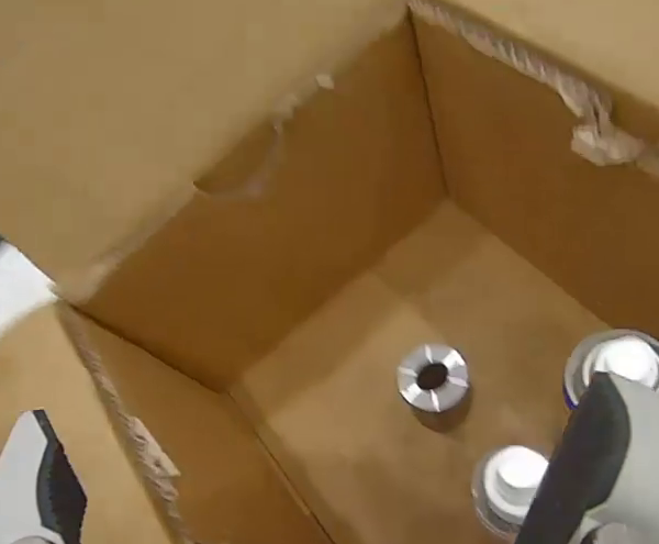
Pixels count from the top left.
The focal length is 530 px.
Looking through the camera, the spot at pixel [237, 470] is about 283 mm away.
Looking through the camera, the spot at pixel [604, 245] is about 256 mm away.
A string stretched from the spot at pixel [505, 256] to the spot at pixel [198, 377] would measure 223 mm.
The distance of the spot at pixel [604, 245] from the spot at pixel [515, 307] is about 92 mm.
